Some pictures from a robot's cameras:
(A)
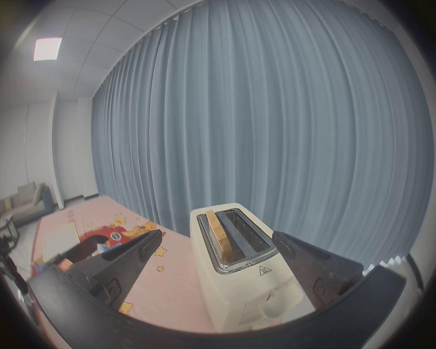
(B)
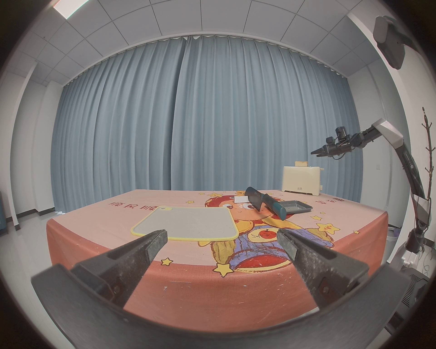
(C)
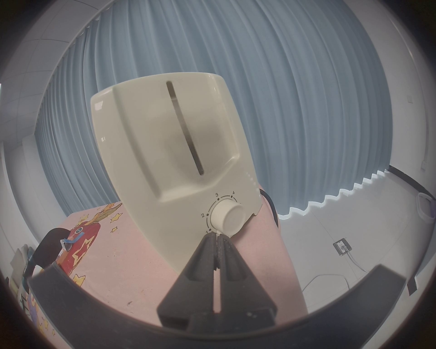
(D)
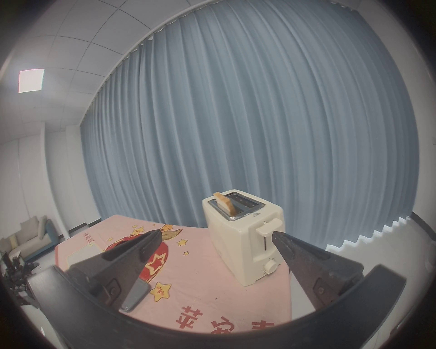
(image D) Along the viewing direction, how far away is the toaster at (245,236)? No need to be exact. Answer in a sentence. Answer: The toaster at (245,236) sits about 18 cm away.
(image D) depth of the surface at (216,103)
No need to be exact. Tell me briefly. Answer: 81 cm from the camera.
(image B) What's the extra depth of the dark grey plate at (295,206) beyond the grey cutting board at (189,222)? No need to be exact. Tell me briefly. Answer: 11 cm farther.
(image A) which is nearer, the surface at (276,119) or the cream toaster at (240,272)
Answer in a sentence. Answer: The cream toaster at (240,272) is closest.
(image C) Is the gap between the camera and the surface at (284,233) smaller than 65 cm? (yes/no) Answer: no
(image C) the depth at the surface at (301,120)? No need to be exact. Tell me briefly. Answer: Maybe 64 cm.
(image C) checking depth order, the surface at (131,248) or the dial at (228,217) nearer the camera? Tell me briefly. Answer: Going with the dial at (228,217).
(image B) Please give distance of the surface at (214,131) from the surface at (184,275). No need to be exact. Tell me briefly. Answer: Approximately 119 cm.
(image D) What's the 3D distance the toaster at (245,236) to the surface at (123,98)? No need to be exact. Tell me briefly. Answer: roughly 199 cm
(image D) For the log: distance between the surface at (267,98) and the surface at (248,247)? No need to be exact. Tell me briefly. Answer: Straight line: 90 cm.
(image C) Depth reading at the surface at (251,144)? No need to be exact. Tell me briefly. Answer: 74 cm, roughly.
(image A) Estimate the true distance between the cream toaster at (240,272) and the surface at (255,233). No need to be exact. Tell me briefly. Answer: Around 8 cm.
